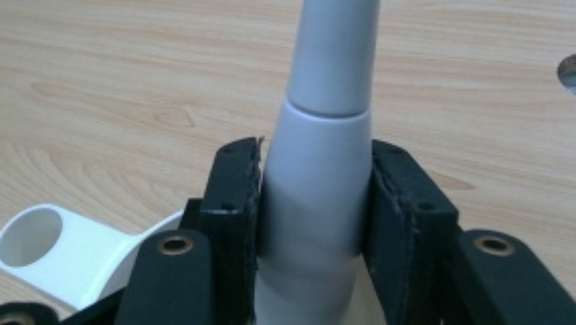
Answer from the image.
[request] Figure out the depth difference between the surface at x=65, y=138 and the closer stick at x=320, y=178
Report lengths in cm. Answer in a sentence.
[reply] With the stick at x=320, y=178 set to zero depth, the surface at x=65, y=138 sits at 21.2 cm.
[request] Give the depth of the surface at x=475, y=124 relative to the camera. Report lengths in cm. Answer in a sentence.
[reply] The camera is separated from the surface at x=475, y=124 by 25.8 cm.
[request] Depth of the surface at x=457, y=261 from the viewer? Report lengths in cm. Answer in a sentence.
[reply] In this image, the depth of the surface at x=457, y=261 is roughly 7.0 cm.
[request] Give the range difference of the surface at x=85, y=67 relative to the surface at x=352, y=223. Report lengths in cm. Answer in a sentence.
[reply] The additional distance from the camera to the surface at x=85, y=67, beyond the surface at x=352, y=223, is 25.5 cm.
